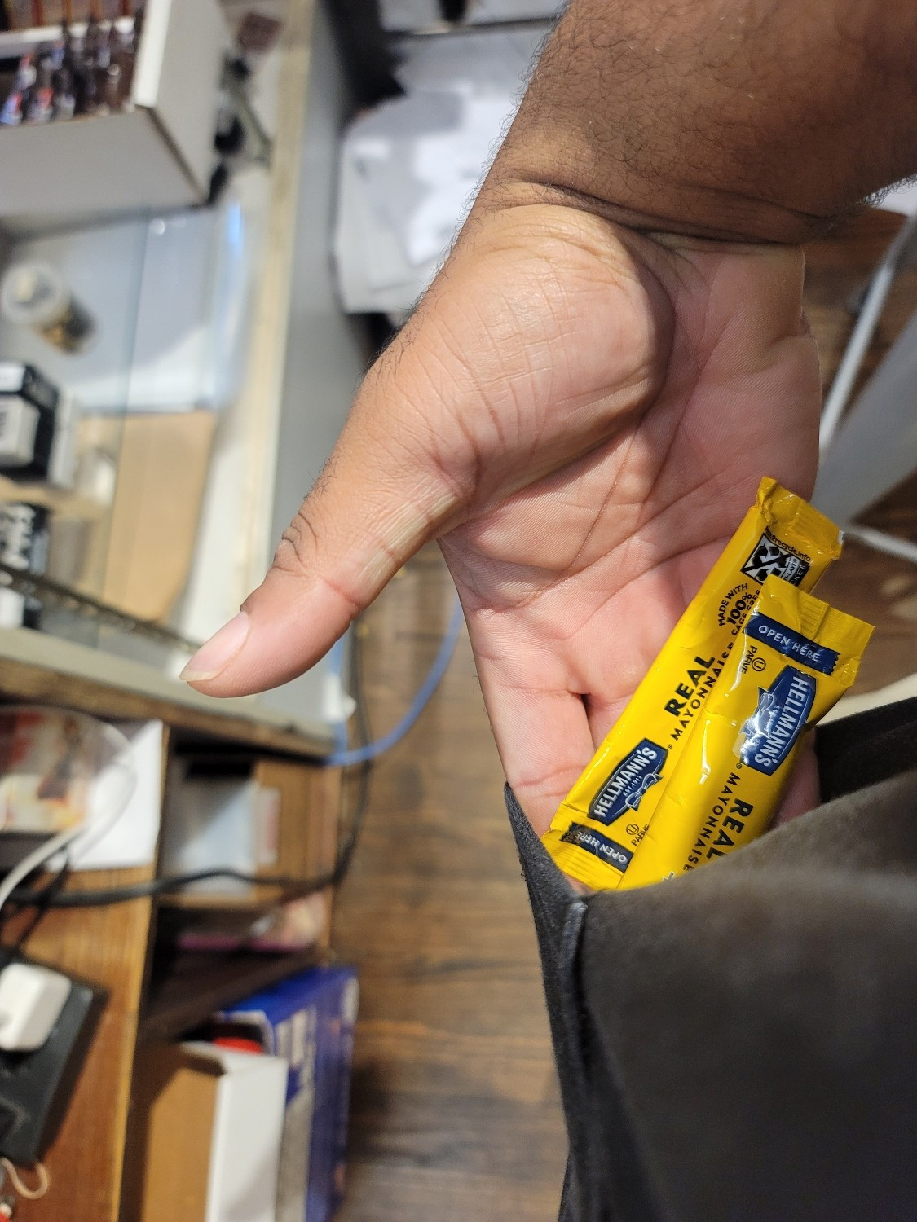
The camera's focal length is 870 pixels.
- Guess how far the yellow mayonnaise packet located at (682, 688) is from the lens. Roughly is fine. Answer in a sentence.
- The picture puts the yellow mayonnaise packet located at (682, 688) at a depth of 0.20 m.
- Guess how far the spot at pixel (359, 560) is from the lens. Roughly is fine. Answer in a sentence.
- The picture puts the spot at pixel (359, 560) at a depth of 0.18 m.
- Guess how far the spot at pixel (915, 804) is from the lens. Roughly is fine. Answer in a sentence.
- The picture puts the spot at pixel (915, 804) at a depth of 0.13 m.
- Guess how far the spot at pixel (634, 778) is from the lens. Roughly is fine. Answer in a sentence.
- The picture puts the spot at pixel (634, 778) at a depth of 0.20 m.
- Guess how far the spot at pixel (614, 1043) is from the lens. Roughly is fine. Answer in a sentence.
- The picture puts the spot at pixel (614, 1043) at a depth of 0.12 m.
